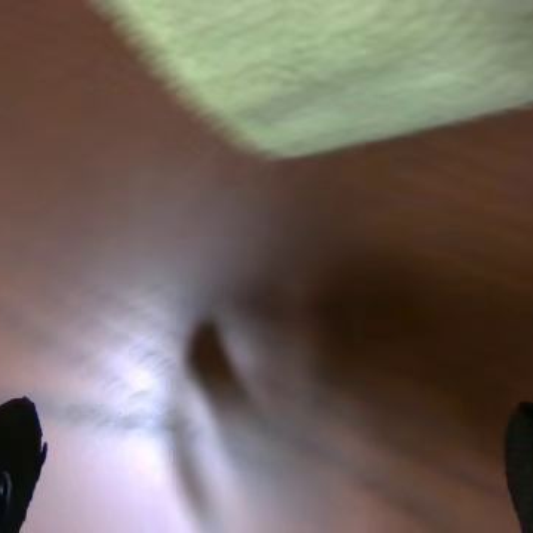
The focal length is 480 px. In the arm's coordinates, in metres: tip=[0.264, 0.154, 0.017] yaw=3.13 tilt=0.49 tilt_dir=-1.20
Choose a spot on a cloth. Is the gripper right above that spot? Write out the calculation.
Cloth: pixel (311, 74)
Going straight down, the gripper lands at: (288, 402)
Offset right in the picture: about 0.006 m
Offset up in the picture: about 0.083 m
Picture right, in the arm's axes = (cos(yaw), sin(yaw)) = (cos(3.13), sin(3.13)) = (-1.000, 0.012)
Picture up, in the arm's axes = (-sin(yaw), cos(yaw)) = (-0.012, -1.000)
Move = offset right * picture right + offset up * picture up = 0.006 * (-1.000, 0.012) + 0.083 * (-0.012, -1.000) = (-0.007, -0.083) m
Goal = tip + move = (0.264, 0.154) + (-0.007, -0.083) = (0.257, 0.071) m
Length of the move = sqrt((-0.007)^2 + (-0.083)^2) = 0.083 m
Lined up (within 0.02 m)? 0.083 >= 0.02, so no
